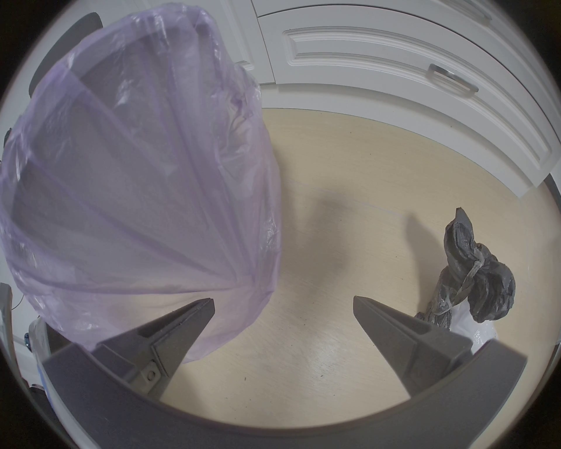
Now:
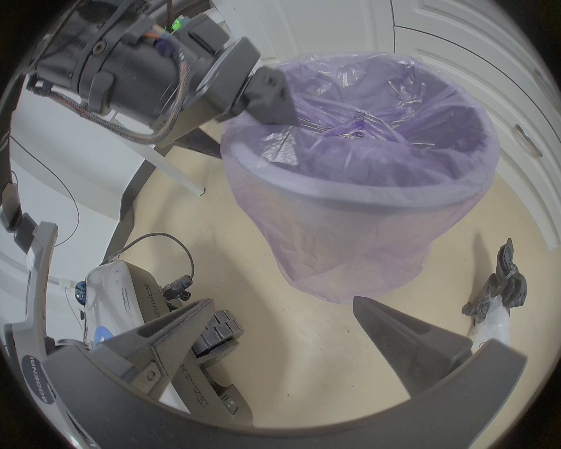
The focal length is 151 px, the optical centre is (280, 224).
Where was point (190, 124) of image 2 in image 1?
moved
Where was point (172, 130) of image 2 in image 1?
moved
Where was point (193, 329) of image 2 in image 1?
on the gripper
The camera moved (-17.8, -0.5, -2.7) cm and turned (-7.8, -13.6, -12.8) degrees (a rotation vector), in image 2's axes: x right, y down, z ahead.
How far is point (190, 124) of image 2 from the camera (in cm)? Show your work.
Same point in image 1: it moved, so can't triangulate
Estimated depth ≈ 6.2 cm
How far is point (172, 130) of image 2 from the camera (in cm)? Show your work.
Same point in image 1: it moved, so can't triangulate
Estimated depth ≈ 6.4 cm
